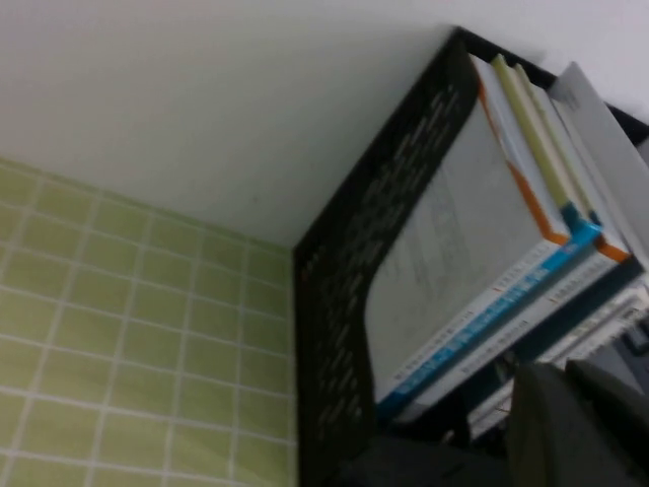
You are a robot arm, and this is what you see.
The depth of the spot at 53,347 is 45.5 cm.
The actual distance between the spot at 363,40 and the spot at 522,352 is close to 27.7 cm.
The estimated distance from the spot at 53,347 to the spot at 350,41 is 33.2 cm.
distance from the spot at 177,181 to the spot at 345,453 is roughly 30.0 cm
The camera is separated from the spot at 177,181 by 58.9 cm.
